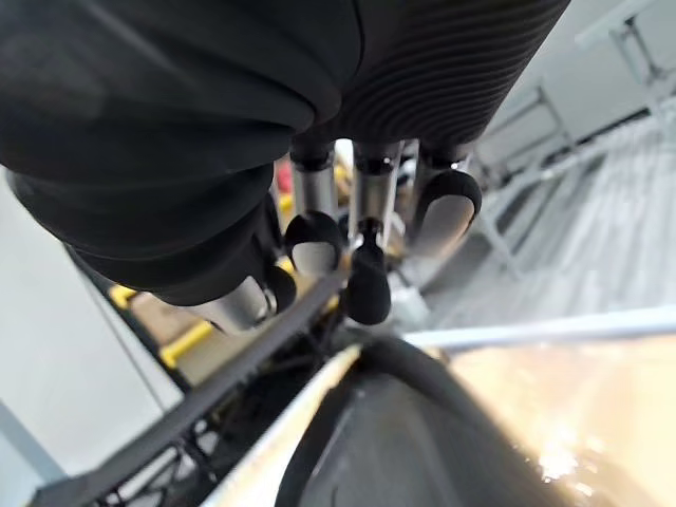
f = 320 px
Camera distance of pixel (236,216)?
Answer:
About 61 mm
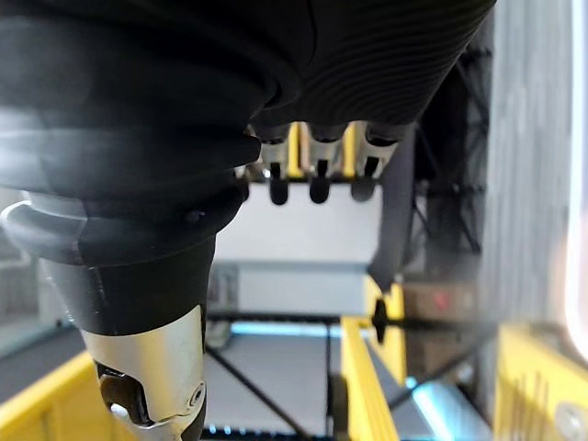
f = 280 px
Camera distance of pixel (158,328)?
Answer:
About 73 mm
